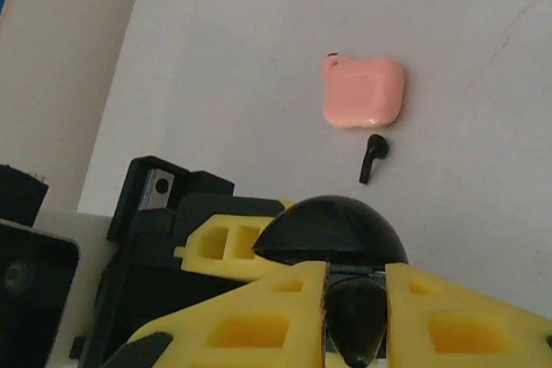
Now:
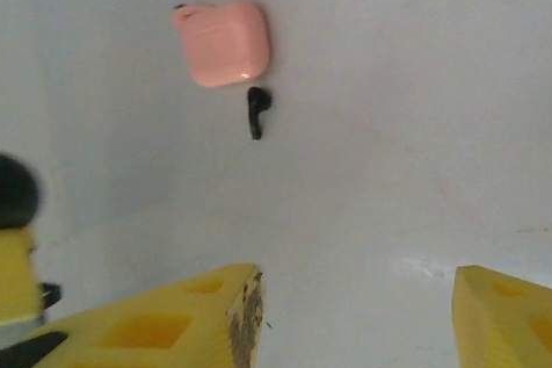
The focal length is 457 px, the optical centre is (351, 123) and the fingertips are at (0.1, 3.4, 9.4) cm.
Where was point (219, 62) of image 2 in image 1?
[353, 104]
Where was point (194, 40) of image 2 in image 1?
[336, 82]
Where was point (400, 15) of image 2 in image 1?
[536, 98]
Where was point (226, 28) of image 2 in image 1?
[369, 77]
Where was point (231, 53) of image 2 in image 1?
[365, 99]
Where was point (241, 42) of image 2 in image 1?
[378, 92]
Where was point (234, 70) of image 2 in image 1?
[364, 114]
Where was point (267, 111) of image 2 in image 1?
[382, 159]
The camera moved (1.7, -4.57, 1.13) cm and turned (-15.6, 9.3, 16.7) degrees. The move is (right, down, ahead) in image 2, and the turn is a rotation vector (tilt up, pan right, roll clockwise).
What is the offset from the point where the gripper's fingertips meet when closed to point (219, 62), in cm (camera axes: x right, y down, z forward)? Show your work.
In image 1: (353, 104)
Lens distortion: small
Without the rotation = (353, 104) rotated by (15.6, -9.3, -16.7) degrees = (252, -13)
Disparity in y = -13 − 62 = -75 px
Pixels from centre = -13 − 123 = -136 px
Depth = (focal length × move down − pixels from centre × move ahead) / disparity = (457 × (-4.57) − (-136) × 1.13) / (-75) = (-2088.49 − (-153.68)) / (-75) = -1934.81 / (-75) = 25.8 cm
Right of the camera = (x − centre x) × depth / focal length = (219 − 351) × 25.8 / 457 = -7.5 cm
Down from the camera = (y − centre y) × depth / focal length = (62 − 123) × 25.8 / 457 = -3.4 cm
Offset = (right, down, depth) − fingertips = (-7.5, -3.4, 25.8) − (0.1, 3.4, 9.4) = (-7.6, -6.8, 16.4) cm
Between the fingers? no
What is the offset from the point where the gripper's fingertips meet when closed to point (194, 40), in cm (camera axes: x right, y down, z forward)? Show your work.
In image 1: (336, 82)
Lens distortion: small
Without the rotation = (336, 82) rotated by (15.6, -9.3, -16.7) degrees = (227, -33)
Disparity in y = -33 − 40 = -73 px
Pixels from centre = -33 − 123 = -156 px
Depth = (focal length × move down − pixels from centre × move ahead) / disparity = (457 × (-4.57) − (-156) × 1.13) / (-73) = (-2088.49 − (-176.28)) / (-73) = -1912.21 / (-73) = 26.2 cm
Right of the camera = (x − centre x) × depth / focal length = (194 − 351) × 26.2 / 457 = -9.0 cm
Down from the camera = (y − centre y) × depth / focal length = (40 − 123) × 26.2 / 457 = -4.8 cm
Offset = (right, down, depth) − fingertips = (-9.0, -4.8, 26.2) − (0.1, 3.4, 9.4) = (-9.1, -8.2, 16.8) cm
Between the fingers? no
